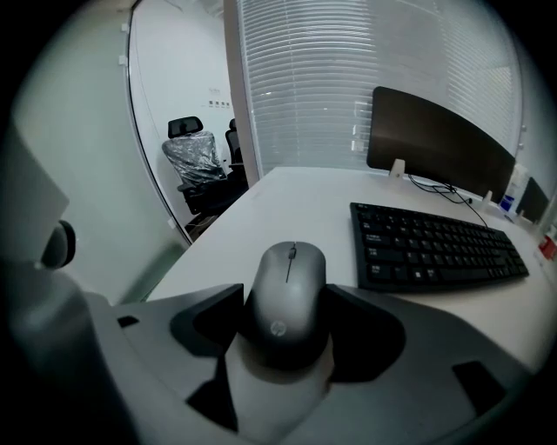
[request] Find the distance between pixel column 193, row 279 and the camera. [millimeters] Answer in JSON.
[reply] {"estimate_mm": 123}
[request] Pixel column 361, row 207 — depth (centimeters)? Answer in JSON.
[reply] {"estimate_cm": 16.2}
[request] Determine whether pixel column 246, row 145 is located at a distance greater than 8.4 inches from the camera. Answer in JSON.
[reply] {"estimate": true}
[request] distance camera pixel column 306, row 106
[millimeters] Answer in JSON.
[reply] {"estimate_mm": 324}
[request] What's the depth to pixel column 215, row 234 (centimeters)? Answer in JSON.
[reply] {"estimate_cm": 18.3}
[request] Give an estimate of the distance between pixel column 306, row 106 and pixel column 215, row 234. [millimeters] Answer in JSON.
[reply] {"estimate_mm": 437}
